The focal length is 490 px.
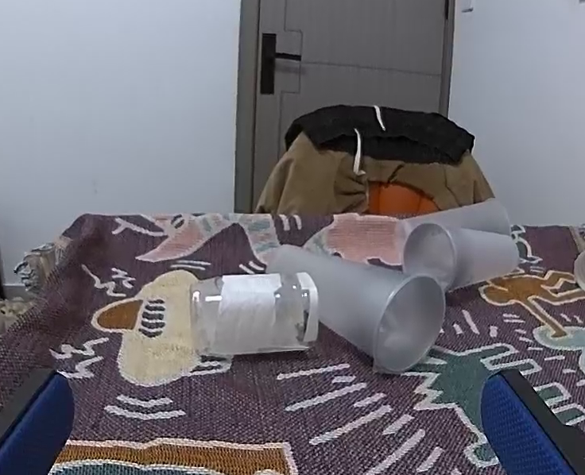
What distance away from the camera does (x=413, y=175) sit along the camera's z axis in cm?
125.7

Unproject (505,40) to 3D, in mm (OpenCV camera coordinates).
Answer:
(754, -687, 1502)

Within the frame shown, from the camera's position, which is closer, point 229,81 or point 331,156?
point 331,156

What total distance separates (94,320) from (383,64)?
171.7cm

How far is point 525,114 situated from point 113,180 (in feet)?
4.986

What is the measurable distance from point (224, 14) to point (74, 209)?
958 mm

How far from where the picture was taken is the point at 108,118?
1.726 m

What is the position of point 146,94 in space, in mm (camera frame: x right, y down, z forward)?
(-546, -536, 1729)

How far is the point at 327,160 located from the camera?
1231 millimetres

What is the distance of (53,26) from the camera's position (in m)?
1.564

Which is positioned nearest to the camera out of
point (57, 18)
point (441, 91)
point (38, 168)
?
point (57, 18)

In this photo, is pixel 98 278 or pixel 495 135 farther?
pixel 495 135

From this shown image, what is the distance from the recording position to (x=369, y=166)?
1259mm

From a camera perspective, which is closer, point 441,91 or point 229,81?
point 229,81

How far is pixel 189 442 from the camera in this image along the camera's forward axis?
0.968 feet

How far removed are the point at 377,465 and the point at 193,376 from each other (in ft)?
0.526

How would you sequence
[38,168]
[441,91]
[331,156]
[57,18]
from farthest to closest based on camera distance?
[441,91] > [38,168] > [57,18] > [331,156]

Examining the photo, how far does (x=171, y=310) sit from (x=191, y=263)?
127 mm

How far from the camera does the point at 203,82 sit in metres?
1.757

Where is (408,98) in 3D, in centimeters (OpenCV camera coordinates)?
(48.2, -57.1, 193.3)

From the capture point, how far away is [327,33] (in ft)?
5.849

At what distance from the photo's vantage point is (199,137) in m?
1.821

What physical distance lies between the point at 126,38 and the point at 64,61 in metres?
0.255
